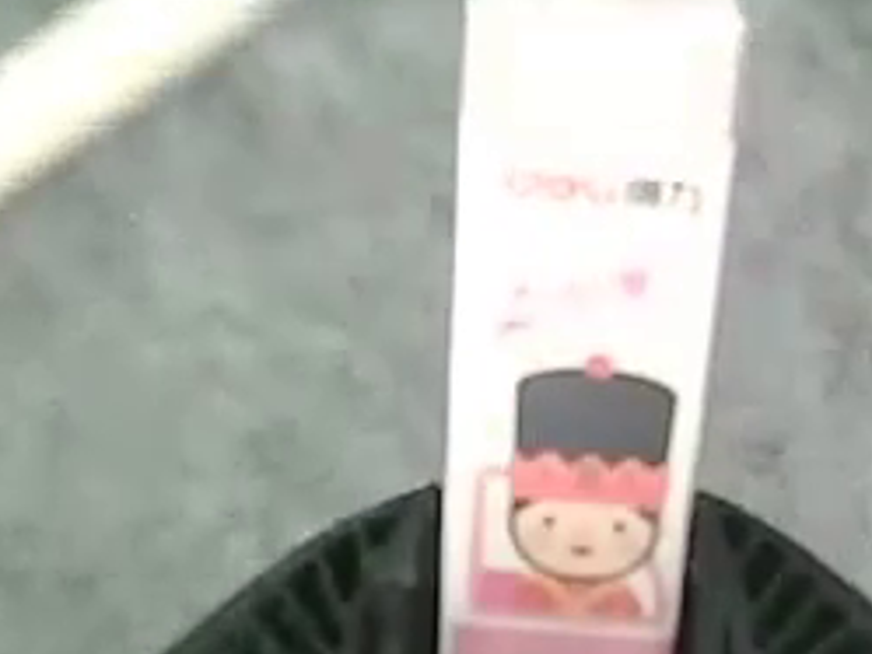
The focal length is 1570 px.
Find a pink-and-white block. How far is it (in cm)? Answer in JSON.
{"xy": [590, 295], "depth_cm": 10.5}
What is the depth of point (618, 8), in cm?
10.0
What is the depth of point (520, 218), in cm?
10.3
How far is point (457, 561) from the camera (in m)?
0.113
